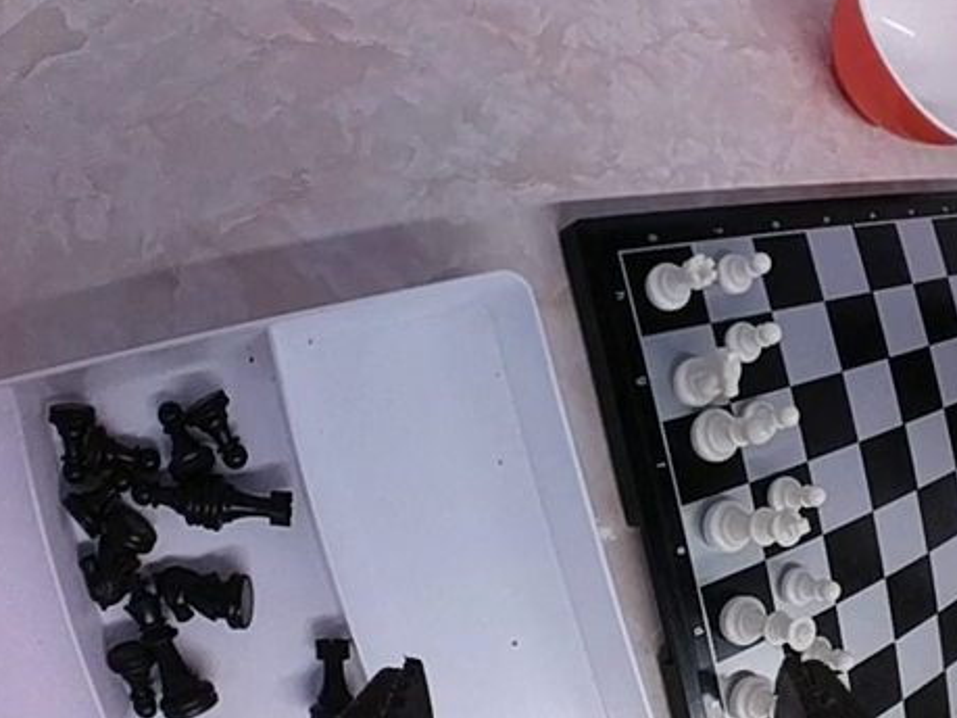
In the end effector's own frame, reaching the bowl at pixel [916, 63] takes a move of 18.7 cm to the right, 6.2 cm up and 34.5 cm forward.
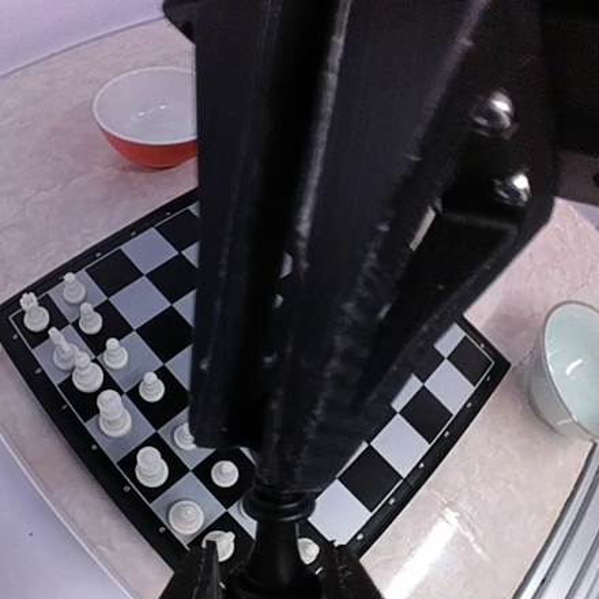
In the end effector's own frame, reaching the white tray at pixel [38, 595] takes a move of 13.2 cm to the left, 15.6 cm down and 7.7 cm forward.
